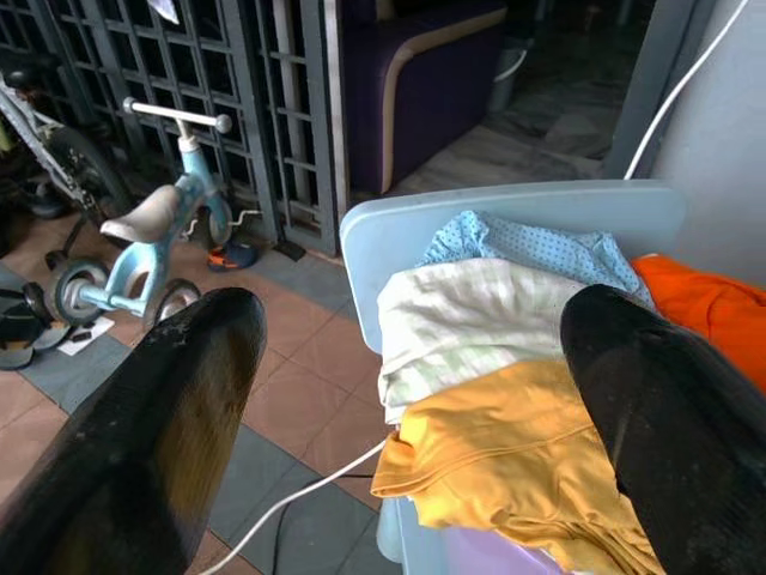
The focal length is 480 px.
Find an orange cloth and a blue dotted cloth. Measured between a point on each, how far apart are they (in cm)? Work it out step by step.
Orange cloth: pixel (711, 304), depth ≈ 43.5 cm
Blue dotted cloth: pixel (589, 258), depth ≈ 45.7 cm
Difference across the image ≈ 11.3 cm
Depth difference = 45.7 - 43.5 = 2.2 cm
Straight-line distance = sqrt(difference across the image^2 + depth difference^2) = sqrt(11.3^2 + 2.2^2) = 11.5 cm
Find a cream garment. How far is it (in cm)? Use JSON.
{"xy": [459, 320], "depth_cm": 37.6}
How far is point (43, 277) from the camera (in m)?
1.26
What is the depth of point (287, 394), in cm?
104.5
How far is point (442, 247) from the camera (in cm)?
43.3
